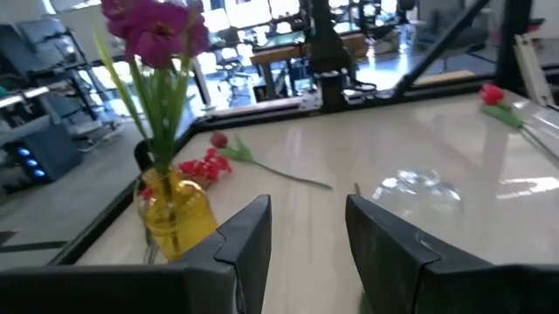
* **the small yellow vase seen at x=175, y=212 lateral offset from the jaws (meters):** left: 0.113
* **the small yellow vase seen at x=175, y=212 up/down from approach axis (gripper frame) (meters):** down: 0.084
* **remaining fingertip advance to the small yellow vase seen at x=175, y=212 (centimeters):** 13.9
